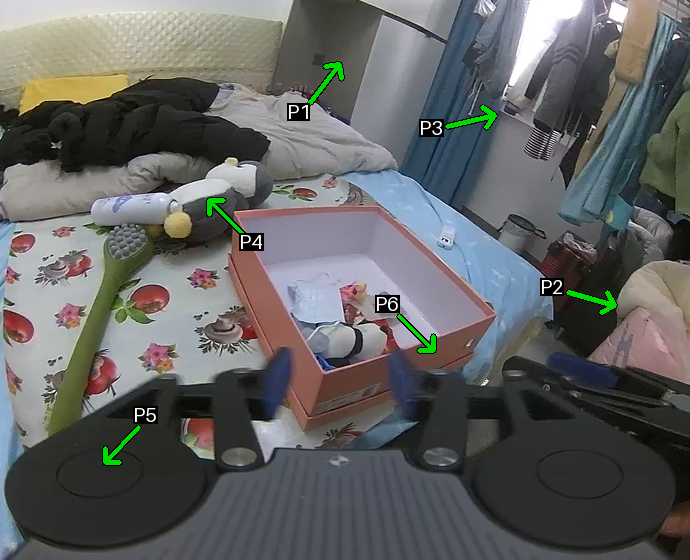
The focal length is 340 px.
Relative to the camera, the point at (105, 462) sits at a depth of 4.8 cm.
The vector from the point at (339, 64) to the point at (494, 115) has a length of 117.4 cm.
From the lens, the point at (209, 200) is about 58.7 cm away.
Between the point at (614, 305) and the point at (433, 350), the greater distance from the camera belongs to the point at (614, 305).
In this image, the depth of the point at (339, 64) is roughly 204.0 cm.
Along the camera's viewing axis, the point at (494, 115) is 213.4 cm out.
